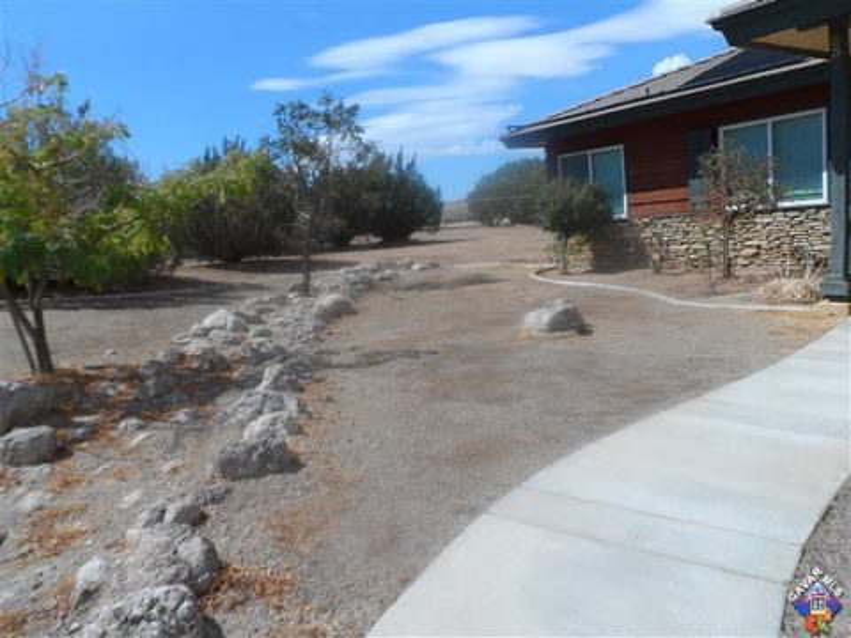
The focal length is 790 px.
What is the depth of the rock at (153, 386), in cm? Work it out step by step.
Opposite edges: (136, 389), (173, 384)
Actual size ≈ 39.2 cm
Size in the image = sqrt((173 - 136)^2 + (389 - 384)^2) = 37 px
Depth = focal length * actual size / size in the image = 790 * 39.2 / 37 = 837.0 cm
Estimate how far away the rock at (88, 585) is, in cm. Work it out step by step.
Opposite edges: (103, 557), (72, 607)
Actual size ≈ 28.9 cm
Size in the image = sqrt((103 - 72)^2 + (607 - 557)^2) = 59 px
Depth = focal length * actual size / size in the image = 790 * 28.9 / 59 = 387.0 cm
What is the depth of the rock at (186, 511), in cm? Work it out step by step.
Opposite edges: (165, 510), (204, 515)
Actual size ≈ 23.3 cm
Size in the image = sqrt((204 - 165)^2 + (515 - 510)^2) = 39 px
Depth = focal length * actual size / size in the image = 790 * 23.3 / 39 = 472.0 cm
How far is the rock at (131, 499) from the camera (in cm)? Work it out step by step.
Opposite edges: (119, 505), (143, 491)
Actual size ≈ 18.9 cm
Size in the image = sqrt((143 - 119)^2 + (505 - 491)^2) = 28 px
Depth = focal length * actual size / size in the image = 790 * 18.9 / 28 = 533.2 cm
